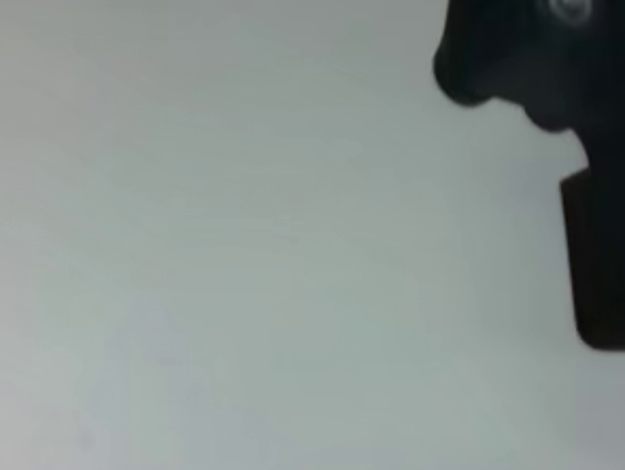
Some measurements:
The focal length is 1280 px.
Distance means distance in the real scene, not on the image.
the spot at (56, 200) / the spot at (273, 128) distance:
6 centimetres
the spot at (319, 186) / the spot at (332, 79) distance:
4 centimetres
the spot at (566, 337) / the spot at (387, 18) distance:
12 centimetres
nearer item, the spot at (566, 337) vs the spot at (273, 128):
the spot at (566, 337)
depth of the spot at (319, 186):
30 centimetres
